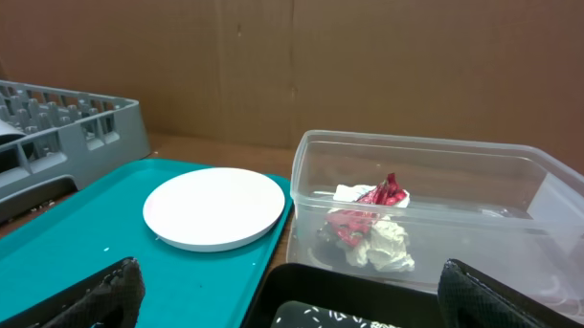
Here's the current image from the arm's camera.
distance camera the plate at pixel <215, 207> About 17.0 inches.
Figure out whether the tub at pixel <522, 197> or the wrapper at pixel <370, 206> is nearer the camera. The wrapper.
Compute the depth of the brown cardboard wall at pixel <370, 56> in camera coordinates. About 21.1 inches.
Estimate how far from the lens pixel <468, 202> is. About 17.8 inches.
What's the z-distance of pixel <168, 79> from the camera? About 25.6 inches.
